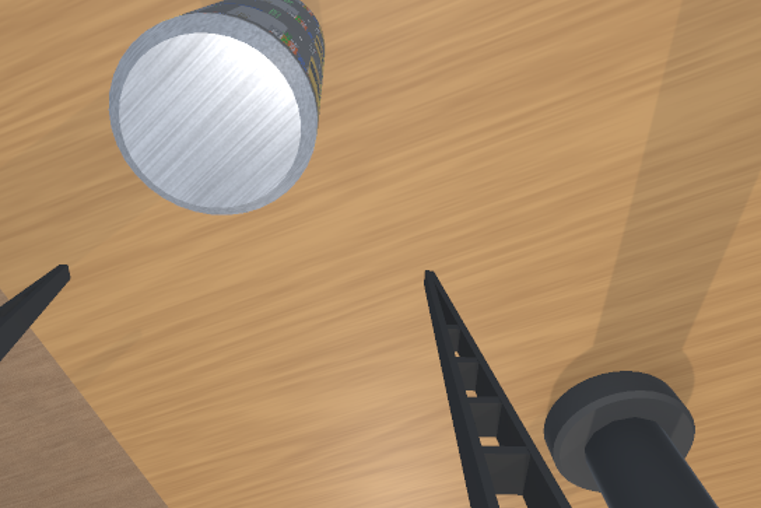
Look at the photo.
[request] Looking at the image, how far left or right of the fingertips is the spot at column 651, row 84 (inches)? Use a full sentence.
[reply] I need to move sideways to line up with the spot at column 651, row 84, and the move is 7.1 inches to the right.
[request] Is the spot at column 651, row 84 beyond where the jaws end up after a 3 inches advance along their pointing direction? True or false?
[reply] true
[request] Homework: given the wrist camera view, must the robot's hand move up or down to point directly at the spot at column 651, row 84? Use a full sentence.
[reply] The gripper, to aim squarely at the spot at column 651, row 84, must move in the image up.
